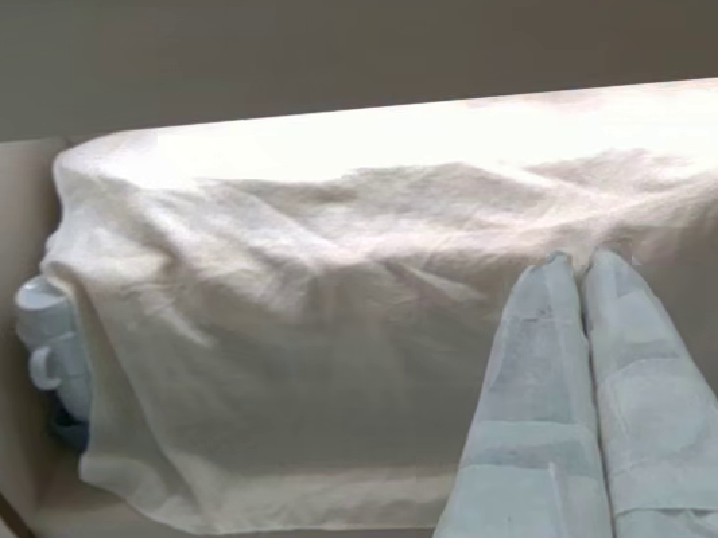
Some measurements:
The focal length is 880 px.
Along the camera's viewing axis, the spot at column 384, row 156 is 81.3 centimeters out.
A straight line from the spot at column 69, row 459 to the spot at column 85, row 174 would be 27.0 centimeters long.
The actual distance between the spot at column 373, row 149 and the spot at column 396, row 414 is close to 24.2 centimeters.
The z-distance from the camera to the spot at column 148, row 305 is 80.5 centimeters.
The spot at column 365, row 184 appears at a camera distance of 80.4 centimeters.
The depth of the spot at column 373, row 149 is 82.1 centimeters.
